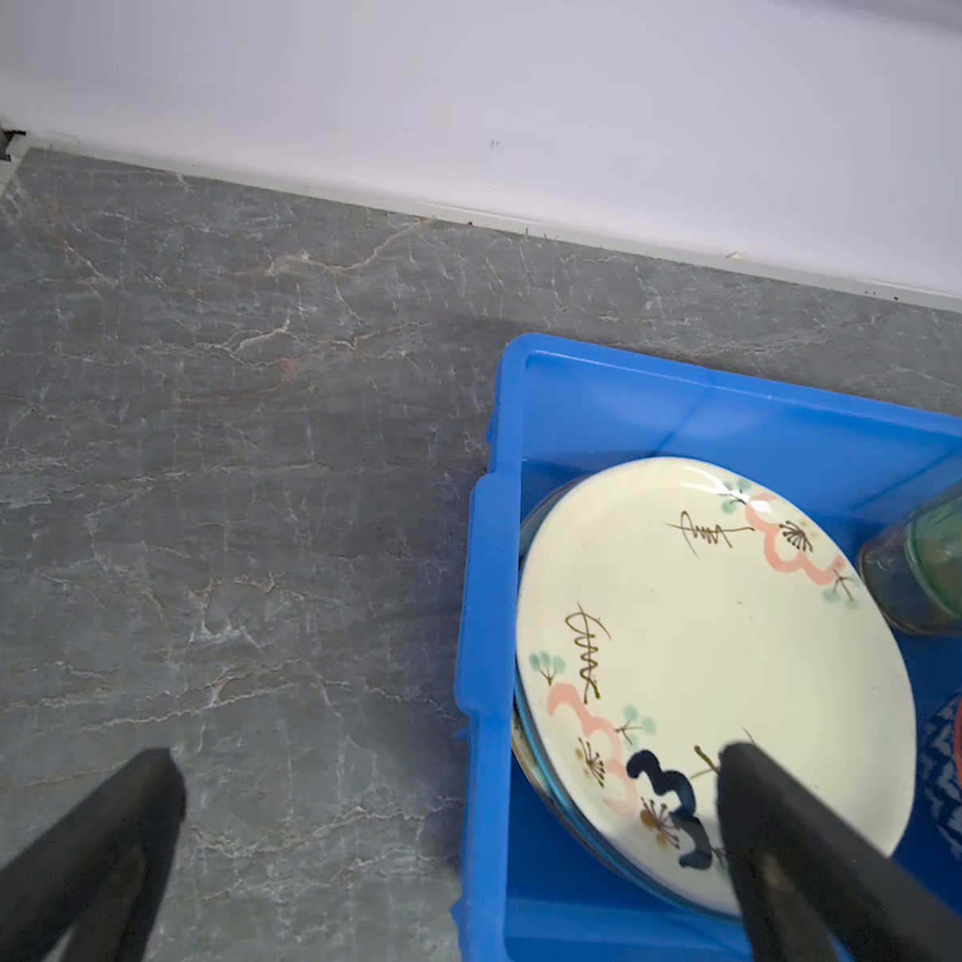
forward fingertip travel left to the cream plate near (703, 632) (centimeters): 15.6
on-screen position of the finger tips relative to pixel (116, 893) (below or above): above
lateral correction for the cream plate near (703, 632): right
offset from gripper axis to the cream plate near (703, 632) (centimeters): 14.1 to the right, 11.0 down
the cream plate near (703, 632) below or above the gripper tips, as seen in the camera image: above
